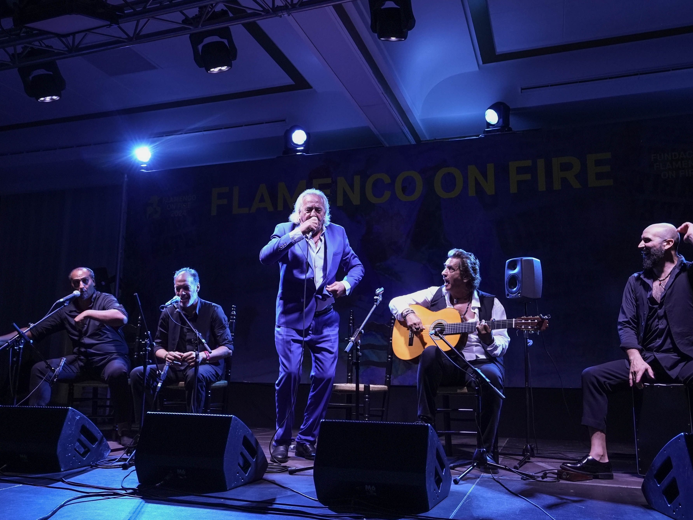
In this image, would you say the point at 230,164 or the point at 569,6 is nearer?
the point at 569,6

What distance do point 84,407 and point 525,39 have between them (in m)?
6.06

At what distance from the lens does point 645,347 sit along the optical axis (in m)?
3.77

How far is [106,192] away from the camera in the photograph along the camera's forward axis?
7.97 m

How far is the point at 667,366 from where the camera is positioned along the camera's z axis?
355 cm

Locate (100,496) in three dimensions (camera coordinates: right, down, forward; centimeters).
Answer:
(-113, 109, 271)

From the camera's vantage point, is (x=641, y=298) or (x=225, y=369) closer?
(x=641, y=298)

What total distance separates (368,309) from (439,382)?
1.93 meters

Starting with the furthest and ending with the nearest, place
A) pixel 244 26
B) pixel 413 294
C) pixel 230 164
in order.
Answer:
pixel 230 164 → pixel 244 26 → pixel 413 294

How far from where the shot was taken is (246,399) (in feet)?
20.4

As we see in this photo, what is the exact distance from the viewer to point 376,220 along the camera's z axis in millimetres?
5989

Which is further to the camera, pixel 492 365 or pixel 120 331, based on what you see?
pixel 120 331

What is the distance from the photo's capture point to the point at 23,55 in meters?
5.24

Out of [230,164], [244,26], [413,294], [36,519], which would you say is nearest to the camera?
[36,519]

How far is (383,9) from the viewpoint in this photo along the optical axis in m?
4.42

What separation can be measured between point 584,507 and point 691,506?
0.46m

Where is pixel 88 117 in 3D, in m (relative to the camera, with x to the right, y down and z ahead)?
(-3.14, -1.73, 7.16)

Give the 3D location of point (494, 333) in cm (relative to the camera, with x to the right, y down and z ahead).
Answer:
(97, 48, 392)

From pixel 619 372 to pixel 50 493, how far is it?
10.5 feet

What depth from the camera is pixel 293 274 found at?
159 inches

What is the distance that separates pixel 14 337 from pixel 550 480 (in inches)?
151

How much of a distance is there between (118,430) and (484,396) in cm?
281

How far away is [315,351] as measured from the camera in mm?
3984
